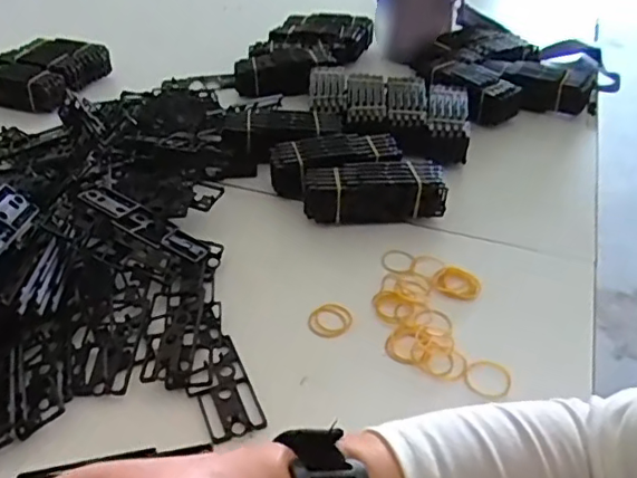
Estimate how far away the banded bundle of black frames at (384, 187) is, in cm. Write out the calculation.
Edges: (302, 199), (447, 186)
True span ≈ 13.7 cm
Apparent span = sqrt((447 - 302)^2 + (199 - 186)^2) = 146 px
Focal length ≈ 630 px
Depth = focal length * true span / apparent span = 630 * 13.7 / 146 = 59.1 cm
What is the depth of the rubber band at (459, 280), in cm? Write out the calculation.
Edges: (434, 273), (479, 293)
True span ≈ 4.0 cm
Apparent span = sqrt((479 - 434)^2 + (293 - 273)^2) = 49 px
Depth = focal length * true span / apparent span = 630 * 4.0 / 49 = 51.4 cm
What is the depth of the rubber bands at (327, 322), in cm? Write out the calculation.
Edges: (307, 321), (353, 321)
True span ≈ 3.6 cm
Apparent span = 353 - 307 = 46 px
Depth = focal length * true span / apparent span = 630 * 3.6 / 46 = 49.3 cm
